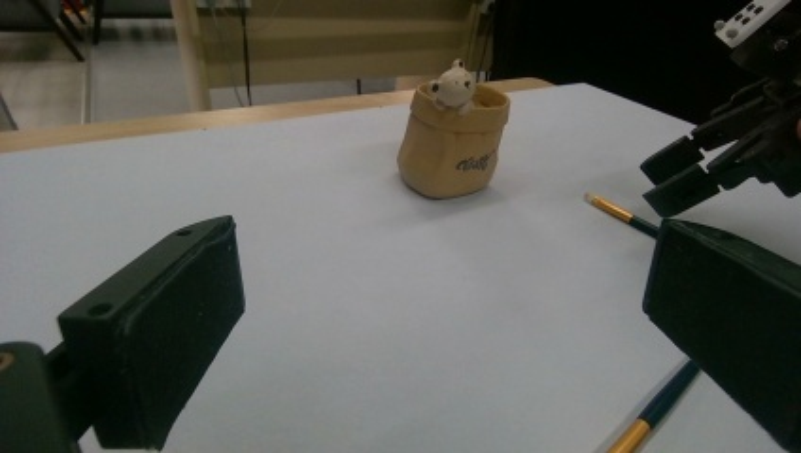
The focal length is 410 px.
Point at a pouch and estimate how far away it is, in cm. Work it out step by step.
Pixel: (450, 142)
Endpoints: (436, 200), (470, 72)
Size in the image = √((470 - 436)² + (200 - 72)²) = 132 px
True size ≈ 10.0 cm
Depth = focal length × true size / size in the image = 410 × 10.0 / 132 = 31.1 cm
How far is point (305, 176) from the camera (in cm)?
34.5
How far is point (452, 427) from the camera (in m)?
0.182
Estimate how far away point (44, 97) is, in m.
2.086
